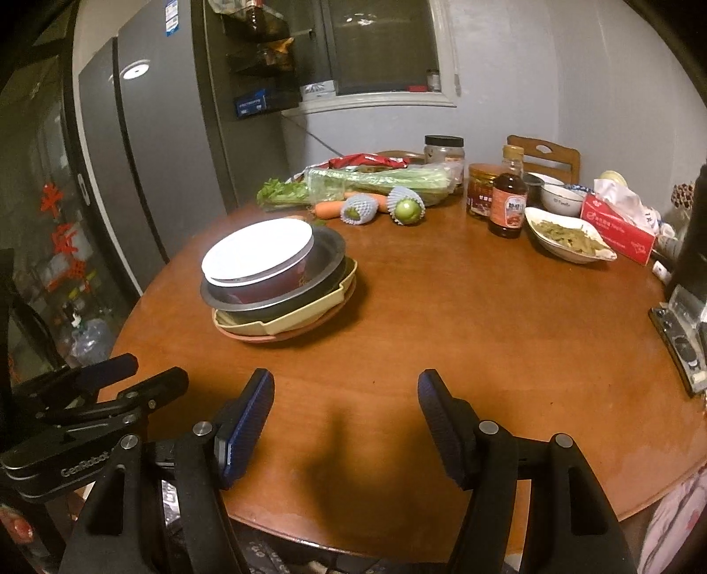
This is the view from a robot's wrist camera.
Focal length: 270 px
Compute the depth of the spot at <236, 158> in camera coordinates.
Answer: 90.9 centimeters
Is the spot at <287, 456> less than 10 centimeters out from the lens?
Answer: no
What distance separates the spot at <579, 318> from the camera?
Answer: 23.4 centimeters
Estimate the camera's range to the spot at <432, 337>.
Answer: 24.6 centimeters
Depth to the spot at <404, 335>, please.
Answer: 25.2 centimeters
Estimate the distance between the camera and the spot at <324, 100>.
Answer: 113.4 centimeters
